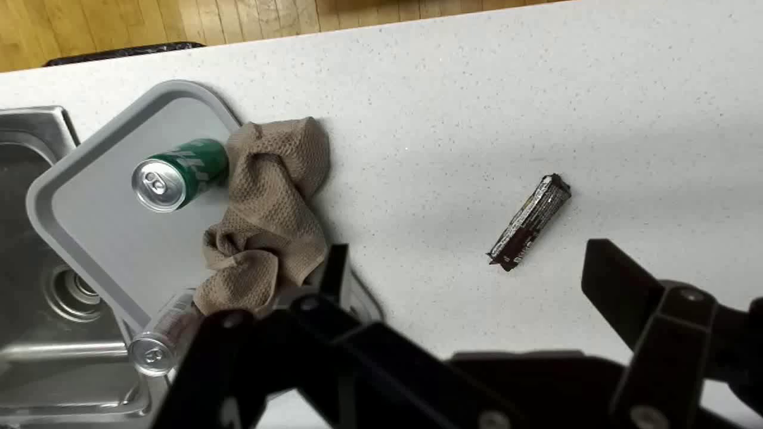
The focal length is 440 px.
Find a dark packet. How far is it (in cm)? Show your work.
Position in the image: (529, 223)
Edge pixels: (497, 264), (562, 179)
Span in pixels = sqrt((562 - 497)^2 + (264 - 179)^2) = 107 px
True span ≈ 12.3 cm
Distance = focal length * true span / span in pixels = 440 * 12.3 / 107 = 50.6 cm
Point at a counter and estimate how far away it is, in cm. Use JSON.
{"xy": [453, 118], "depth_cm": 48.3}
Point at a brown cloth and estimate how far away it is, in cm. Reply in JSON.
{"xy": [274, 196], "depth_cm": 46.2}
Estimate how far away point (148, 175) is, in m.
0.416
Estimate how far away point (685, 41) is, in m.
0.439
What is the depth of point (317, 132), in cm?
47.7
